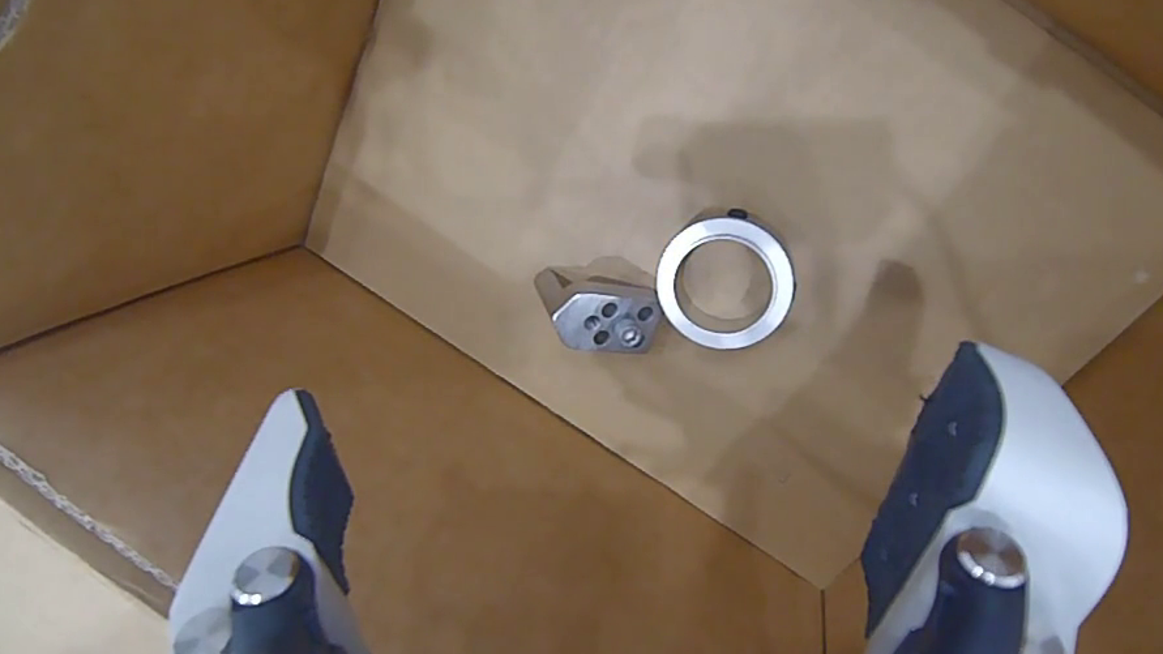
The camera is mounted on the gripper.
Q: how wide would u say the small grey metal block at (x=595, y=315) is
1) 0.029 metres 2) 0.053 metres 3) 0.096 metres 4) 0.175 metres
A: 1
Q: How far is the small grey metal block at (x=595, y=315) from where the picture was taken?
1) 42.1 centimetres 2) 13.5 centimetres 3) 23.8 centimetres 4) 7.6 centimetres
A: 3
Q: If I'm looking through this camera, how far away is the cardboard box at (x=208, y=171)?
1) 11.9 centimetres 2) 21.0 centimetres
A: 2
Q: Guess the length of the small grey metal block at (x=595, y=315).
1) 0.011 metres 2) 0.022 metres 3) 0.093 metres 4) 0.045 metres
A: 4
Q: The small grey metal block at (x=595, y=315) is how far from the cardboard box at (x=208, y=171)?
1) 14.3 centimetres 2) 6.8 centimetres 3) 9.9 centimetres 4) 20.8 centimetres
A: 1
